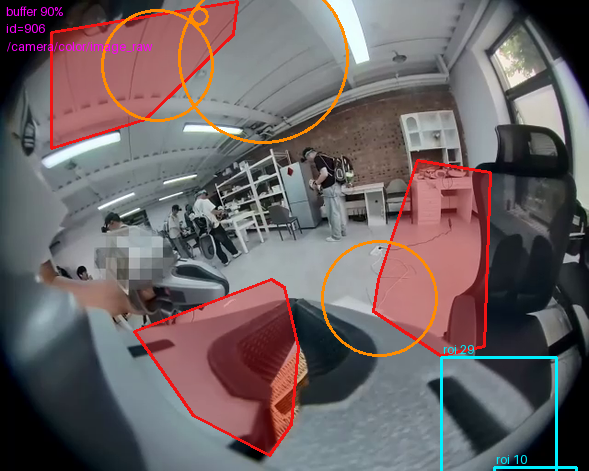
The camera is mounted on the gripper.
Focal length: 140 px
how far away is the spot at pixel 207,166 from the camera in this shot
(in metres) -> 4.74 m
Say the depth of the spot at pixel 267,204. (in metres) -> 4.08 m
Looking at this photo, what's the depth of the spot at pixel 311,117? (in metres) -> 2.61 m
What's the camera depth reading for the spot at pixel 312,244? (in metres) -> 2.52 m
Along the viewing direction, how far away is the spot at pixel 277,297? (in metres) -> 1.47 m
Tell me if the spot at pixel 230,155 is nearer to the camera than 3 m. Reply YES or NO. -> NO
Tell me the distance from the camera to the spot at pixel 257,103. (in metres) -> 2.22 m
